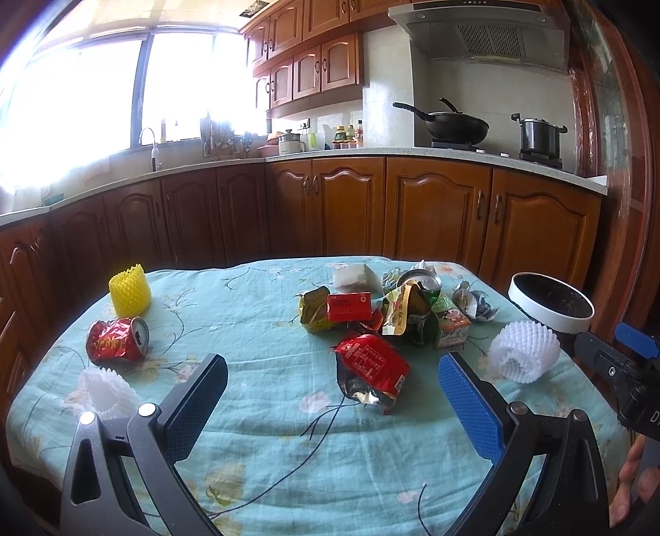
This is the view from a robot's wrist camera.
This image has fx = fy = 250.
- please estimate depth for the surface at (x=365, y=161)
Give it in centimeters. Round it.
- 107 cm
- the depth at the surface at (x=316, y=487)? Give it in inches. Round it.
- 6 in
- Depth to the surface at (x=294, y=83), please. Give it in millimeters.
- 1412 mm
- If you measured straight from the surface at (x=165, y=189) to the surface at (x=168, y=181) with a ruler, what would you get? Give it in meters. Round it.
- 0.05 m
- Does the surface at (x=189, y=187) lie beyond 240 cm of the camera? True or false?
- False
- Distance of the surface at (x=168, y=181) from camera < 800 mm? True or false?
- False
